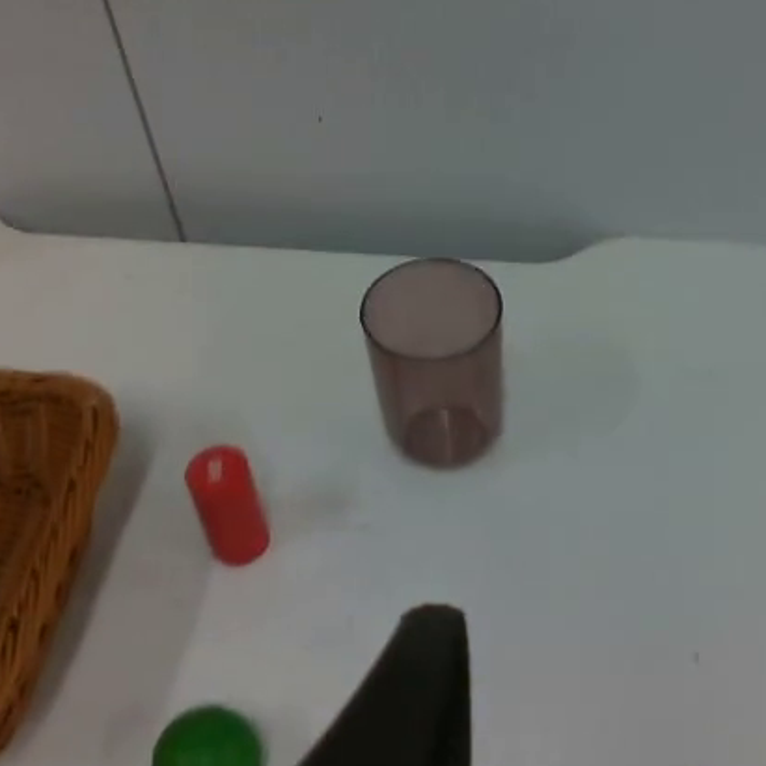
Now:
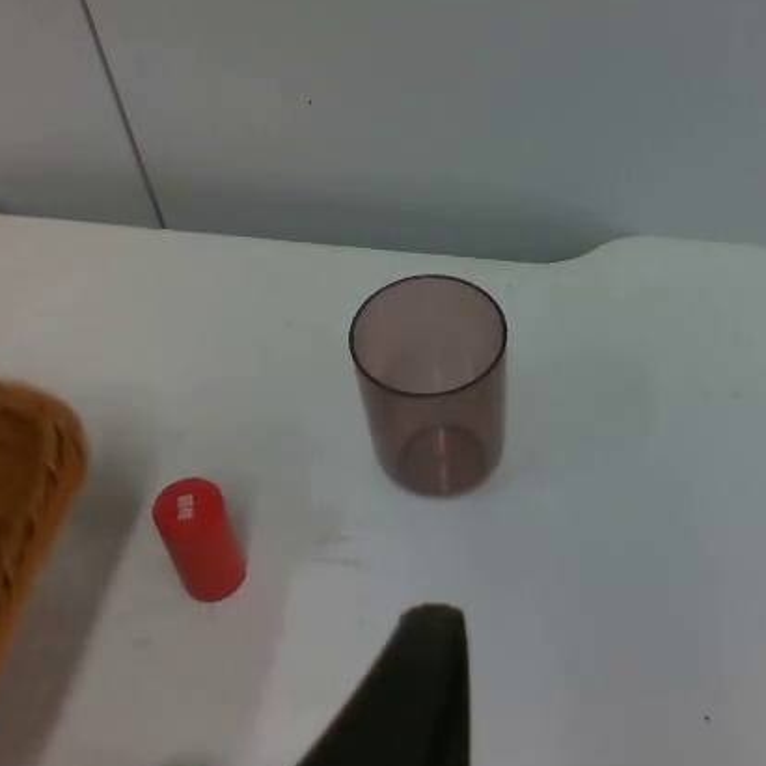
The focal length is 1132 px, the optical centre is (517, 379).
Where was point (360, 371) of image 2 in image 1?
[371, 341]
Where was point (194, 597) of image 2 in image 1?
[222, 560]
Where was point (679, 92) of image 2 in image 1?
[653, 96]
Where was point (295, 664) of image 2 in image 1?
[316, 617]
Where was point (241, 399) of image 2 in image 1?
[259, 389]
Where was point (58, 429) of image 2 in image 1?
[94, 408]
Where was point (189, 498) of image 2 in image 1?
[218, 463]
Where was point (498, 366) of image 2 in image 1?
[495, 336]
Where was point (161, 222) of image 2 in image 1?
[181, 235]
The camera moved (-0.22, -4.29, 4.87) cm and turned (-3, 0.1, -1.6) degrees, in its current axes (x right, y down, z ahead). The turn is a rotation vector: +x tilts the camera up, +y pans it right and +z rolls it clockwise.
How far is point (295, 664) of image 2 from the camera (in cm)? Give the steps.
In image 1: (316, 617)
Lens distortion: small
Corrected for the turn = (316, 617) rotated by (3, -0.1, 1.6) degrees = (310, 550)
Shift in y = 550 - 664 = -114 px
Pixels from centre = 550 - 379 = 171 px
Depth = (focal length * move down - pixels from centre * move ahead) / shift = (1132 * (-4.29) - 171 * 4.87) / (-114) = (-4856.28 - 832.77) / (-114) = -5689.05 / (-114) = 49.9 cm
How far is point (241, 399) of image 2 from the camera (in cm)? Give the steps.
In image 1: (259, 389)
Lens distortion: small
Corrected for the turn = (259, 389) rotated by (3, -0.1, 1.6) degrees = (257, 322)
Shift in y = 322 - 399 = -77 px
Pixels from centre = 322 - 379 = -57 px
Depth = (focal length * move down - pixels from centre * move ahead) / shift = (1132 * (-4.29) - (-57) * 4.87) / (-77) = (-4856.28 - (-277.59)) / (-77) = -4578.69 / (-77) = 59.5 cm
